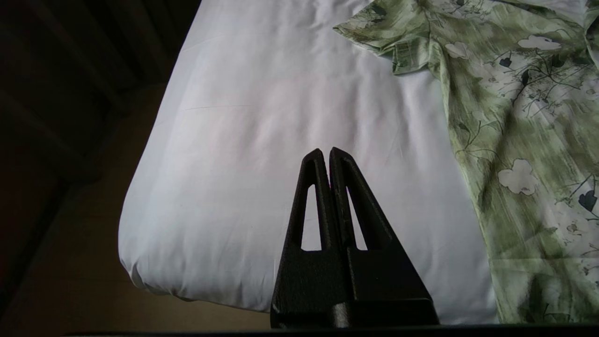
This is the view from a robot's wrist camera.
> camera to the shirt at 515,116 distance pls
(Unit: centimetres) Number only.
38.1
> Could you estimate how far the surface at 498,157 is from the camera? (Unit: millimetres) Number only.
352
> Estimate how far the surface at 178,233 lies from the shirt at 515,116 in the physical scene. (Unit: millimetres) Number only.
424
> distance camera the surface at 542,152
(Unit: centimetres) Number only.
35.6
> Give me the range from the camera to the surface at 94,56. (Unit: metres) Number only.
1.184
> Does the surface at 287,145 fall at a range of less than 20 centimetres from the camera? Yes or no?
No
